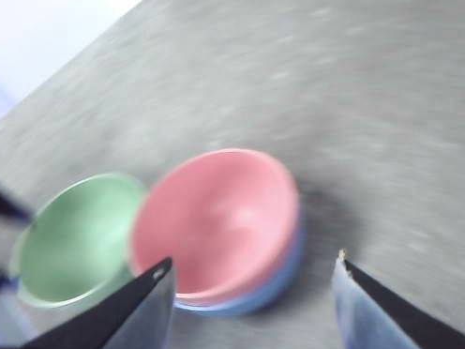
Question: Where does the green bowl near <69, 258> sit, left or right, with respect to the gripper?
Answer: left

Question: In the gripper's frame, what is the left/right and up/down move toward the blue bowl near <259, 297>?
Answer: 0.004 metres to the right, 0.137 metres down

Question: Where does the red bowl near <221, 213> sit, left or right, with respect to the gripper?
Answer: left

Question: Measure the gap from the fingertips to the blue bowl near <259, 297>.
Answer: 0.221 metres

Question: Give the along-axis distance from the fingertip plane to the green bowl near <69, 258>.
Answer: 0.282 metres

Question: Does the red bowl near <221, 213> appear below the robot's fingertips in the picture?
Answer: no

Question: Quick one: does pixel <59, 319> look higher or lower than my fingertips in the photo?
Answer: lower

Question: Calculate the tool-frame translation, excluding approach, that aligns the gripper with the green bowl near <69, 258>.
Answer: 0.198 metres to the left, 0.165 metres down

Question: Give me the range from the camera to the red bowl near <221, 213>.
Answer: 0.437 metres

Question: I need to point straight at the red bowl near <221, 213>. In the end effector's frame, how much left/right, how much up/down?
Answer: 0.034 metres to the left, 0.112 metres down

